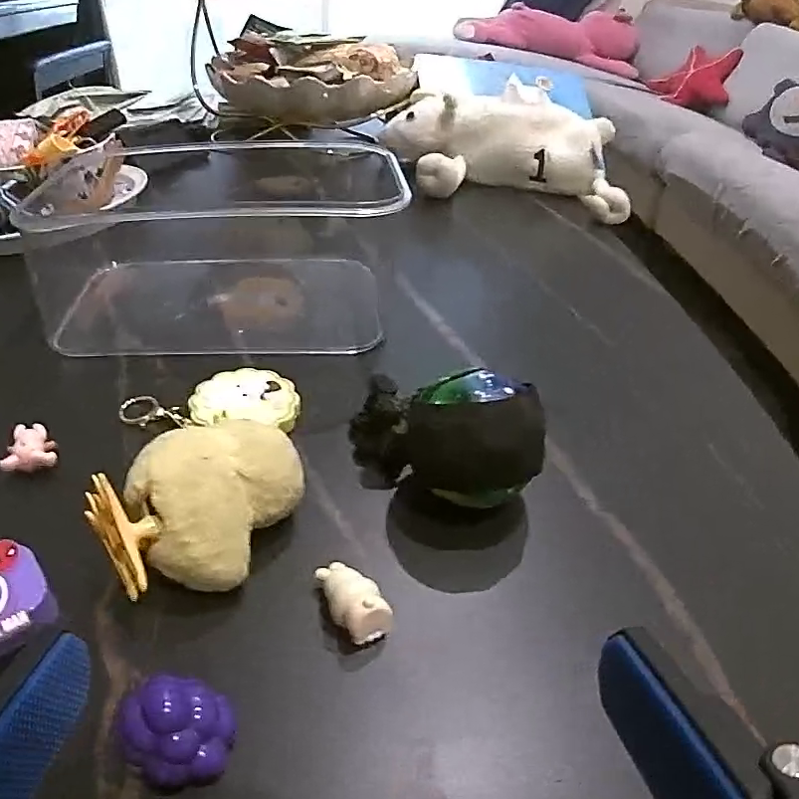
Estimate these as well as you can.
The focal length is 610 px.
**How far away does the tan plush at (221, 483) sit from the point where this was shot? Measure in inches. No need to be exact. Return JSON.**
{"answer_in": 9}

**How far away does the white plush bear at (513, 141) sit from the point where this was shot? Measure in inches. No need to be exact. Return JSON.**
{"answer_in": 24}

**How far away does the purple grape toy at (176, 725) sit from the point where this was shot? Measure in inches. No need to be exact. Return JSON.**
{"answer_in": 7}

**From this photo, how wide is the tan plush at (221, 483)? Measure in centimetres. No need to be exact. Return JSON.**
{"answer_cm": 5}

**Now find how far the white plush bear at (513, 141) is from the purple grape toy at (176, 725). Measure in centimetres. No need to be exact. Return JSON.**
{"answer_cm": 66}

